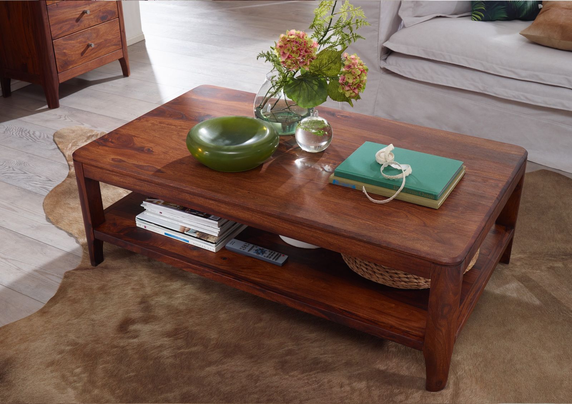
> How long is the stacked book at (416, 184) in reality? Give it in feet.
1.1
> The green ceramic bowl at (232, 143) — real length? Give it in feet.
0.9
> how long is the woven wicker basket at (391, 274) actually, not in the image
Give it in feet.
1.1
